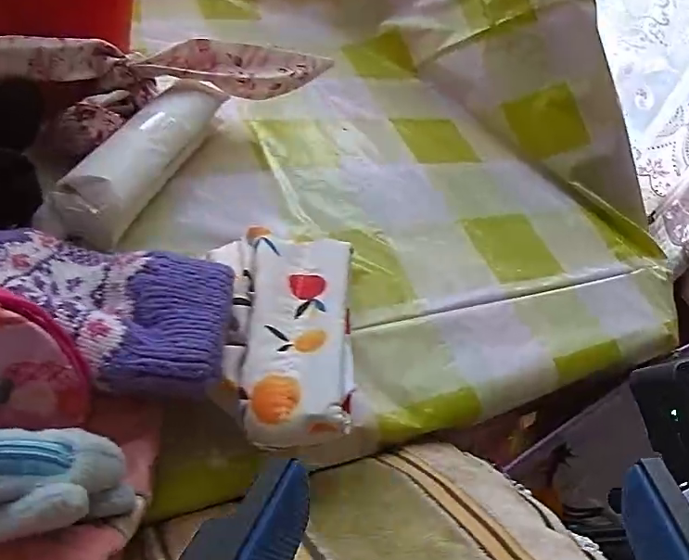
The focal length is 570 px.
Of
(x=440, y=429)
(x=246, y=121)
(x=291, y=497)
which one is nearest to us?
(x=291, y=497)

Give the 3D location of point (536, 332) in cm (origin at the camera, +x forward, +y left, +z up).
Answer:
(29.8, -10.4, -2.9)

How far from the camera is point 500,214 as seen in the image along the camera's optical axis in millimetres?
365

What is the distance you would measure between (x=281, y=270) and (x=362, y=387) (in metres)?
0.064

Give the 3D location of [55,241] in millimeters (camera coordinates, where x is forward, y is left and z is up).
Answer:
(238, 134, 19)

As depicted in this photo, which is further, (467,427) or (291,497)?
(467,427)

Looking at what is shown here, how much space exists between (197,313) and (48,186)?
5.36 inches

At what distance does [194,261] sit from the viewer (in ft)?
0.757

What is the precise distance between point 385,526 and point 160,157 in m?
0.210

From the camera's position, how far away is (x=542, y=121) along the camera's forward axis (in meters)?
0.409

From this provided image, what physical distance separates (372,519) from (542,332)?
15.6 centimetres

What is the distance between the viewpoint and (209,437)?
221 mm

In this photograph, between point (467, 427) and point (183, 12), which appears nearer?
point (467, 427)

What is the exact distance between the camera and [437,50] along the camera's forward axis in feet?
1.463

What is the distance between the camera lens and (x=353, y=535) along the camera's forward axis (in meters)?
0.187

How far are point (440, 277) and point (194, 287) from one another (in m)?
0.143

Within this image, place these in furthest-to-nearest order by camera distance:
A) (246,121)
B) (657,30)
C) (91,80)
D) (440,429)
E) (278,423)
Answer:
1. (657,30)
2. (246,121)
3. (91,80)
4. (440,429)
5. (278,423)

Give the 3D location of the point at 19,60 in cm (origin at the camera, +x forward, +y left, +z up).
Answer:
(25.3, 17.8, 11.5)

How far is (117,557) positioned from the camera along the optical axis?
0.509 feet

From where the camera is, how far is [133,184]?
0.266 metres

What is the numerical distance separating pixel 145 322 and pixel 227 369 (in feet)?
0.122

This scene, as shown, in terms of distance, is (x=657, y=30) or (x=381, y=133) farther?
(x=657, y=30)

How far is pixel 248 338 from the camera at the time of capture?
22.4 cm
